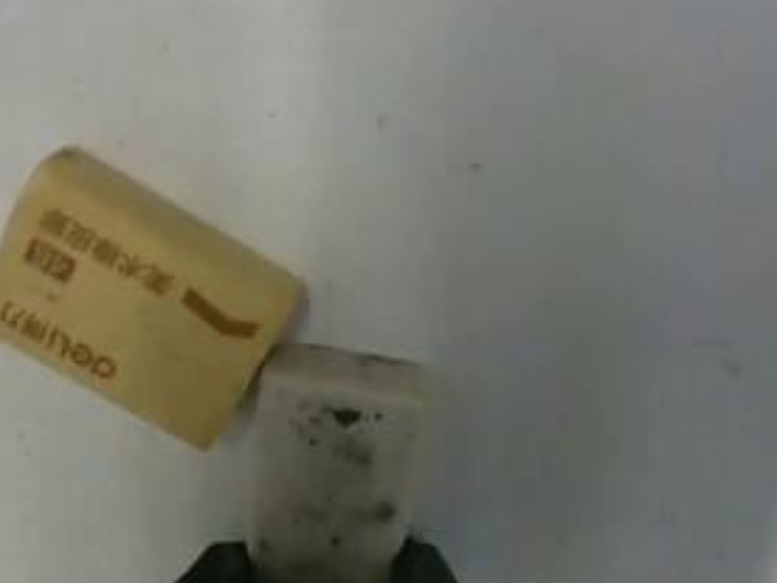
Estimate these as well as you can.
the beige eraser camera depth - 121 mm.
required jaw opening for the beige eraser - 31 mm.
